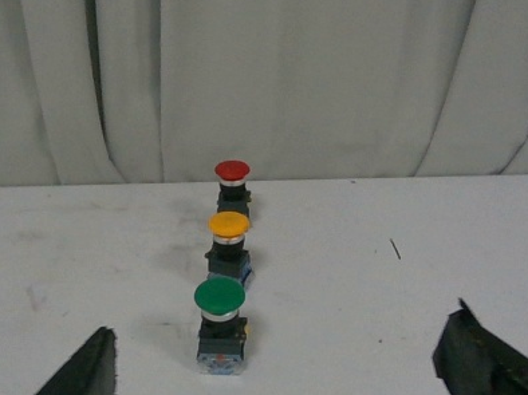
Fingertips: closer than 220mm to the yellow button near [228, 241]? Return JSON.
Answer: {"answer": false}
